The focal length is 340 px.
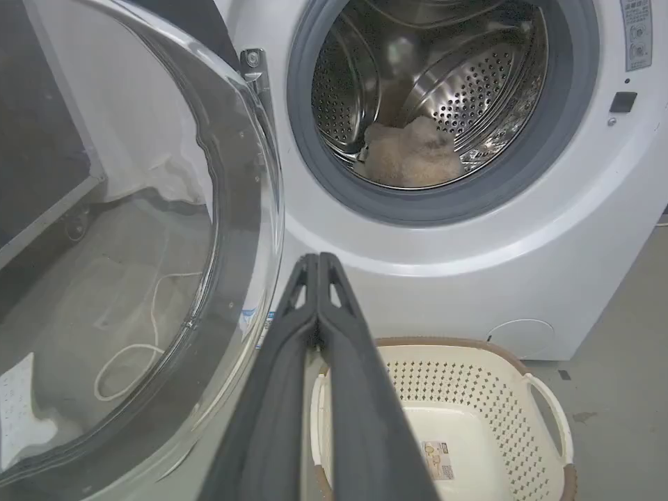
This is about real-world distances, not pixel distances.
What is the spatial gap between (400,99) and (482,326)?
1.649 ft

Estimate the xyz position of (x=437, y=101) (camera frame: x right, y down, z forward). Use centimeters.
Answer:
(21.9, -31.4, 71.2)

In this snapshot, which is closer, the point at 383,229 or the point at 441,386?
the point at 383,229

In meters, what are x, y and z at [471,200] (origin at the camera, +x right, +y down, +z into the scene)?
(0.189, -0.068, 0.469)

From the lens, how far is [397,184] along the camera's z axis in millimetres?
652

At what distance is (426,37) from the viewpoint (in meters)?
0.663

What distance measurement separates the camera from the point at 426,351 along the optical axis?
541 millimetres

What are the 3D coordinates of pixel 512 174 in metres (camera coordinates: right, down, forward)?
(0.233, -0.099, 0.444)

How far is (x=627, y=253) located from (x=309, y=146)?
0.465 metres

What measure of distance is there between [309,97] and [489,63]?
1.364 feet

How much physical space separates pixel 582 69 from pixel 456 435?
54.4cm

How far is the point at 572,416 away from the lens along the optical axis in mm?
583

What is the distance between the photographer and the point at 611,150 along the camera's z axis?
1.325ft

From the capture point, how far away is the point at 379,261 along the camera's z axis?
531 mm

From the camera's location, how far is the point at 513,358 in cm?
49.5

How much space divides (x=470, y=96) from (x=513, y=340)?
465 mm

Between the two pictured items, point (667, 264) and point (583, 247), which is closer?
point (583, 247)

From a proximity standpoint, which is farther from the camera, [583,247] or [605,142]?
[583,247]

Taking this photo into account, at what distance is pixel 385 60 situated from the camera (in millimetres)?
701

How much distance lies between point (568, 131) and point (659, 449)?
53.8 cm

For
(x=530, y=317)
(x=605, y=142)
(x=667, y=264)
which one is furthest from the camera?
(x=667, y=264)

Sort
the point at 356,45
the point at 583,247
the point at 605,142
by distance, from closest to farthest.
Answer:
the point at 605,142
the point at 583,247
the point at 356,45

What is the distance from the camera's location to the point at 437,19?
0.626m
